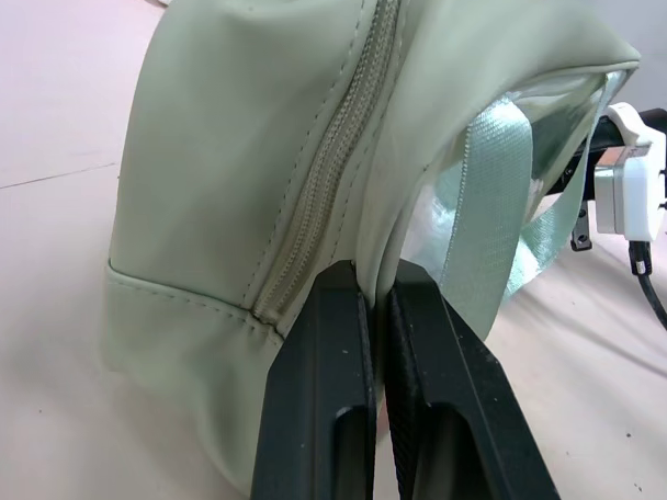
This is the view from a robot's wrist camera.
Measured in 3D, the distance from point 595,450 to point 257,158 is nine inches.
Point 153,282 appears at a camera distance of five inches.
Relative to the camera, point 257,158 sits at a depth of four inches.
